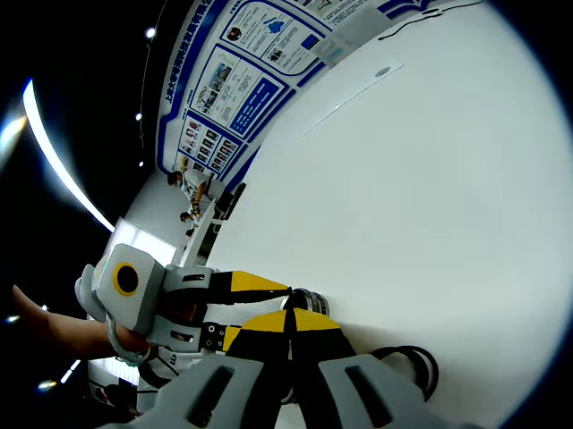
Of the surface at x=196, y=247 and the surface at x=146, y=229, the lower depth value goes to the surface at x=196, y=247.
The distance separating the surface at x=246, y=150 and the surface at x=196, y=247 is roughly 1.69 m.
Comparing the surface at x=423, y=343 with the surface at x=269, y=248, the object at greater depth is the surface at x=269, y=248.
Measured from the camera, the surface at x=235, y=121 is 2.29 m away.
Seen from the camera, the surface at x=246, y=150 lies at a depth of 2.75 m.
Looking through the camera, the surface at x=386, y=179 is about 0.15 m away.
